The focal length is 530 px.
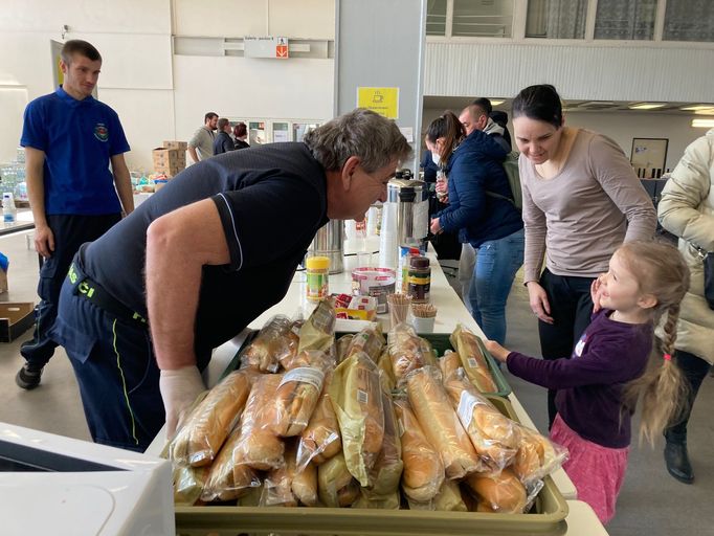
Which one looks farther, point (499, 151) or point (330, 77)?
point (330, 77)

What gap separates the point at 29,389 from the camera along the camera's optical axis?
117 inches

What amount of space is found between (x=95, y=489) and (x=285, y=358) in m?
0.64

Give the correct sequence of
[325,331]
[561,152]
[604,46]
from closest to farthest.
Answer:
1. [325,331]
2. [561,152]
3. [604,46]

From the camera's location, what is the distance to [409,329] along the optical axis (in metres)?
1.26

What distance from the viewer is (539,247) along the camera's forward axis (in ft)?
7.20

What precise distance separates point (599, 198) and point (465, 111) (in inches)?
69.7

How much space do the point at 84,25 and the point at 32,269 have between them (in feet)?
22.4

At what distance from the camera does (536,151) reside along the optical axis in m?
1.79

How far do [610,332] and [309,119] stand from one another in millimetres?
10143

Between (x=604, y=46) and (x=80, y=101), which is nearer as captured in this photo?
(x=80, y=101)

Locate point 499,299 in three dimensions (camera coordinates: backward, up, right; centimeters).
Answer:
(-285, -17, 77)

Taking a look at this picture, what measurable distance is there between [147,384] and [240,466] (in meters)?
0.64

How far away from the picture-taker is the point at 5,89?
10.5 meters

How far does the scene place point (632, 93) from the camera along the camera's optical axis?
1006 centimetres

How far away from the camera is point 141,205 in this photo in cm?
123

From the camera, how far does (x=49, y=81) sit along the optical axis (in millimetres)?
10477

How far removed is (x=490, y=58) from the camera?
997 cm

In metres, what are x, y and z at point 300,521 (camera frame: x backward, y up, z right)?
(-0.67, -0.32, -0.07)

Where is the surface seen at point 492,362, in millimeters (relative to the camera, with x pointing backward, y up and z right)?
(-1156, -208, 298)

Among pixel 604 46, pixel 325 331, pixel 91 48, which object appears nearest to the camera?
pixel 325 331

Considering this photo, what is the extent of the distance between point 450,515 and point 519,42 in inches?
422

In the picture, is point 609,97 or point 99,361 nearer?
point 99,361
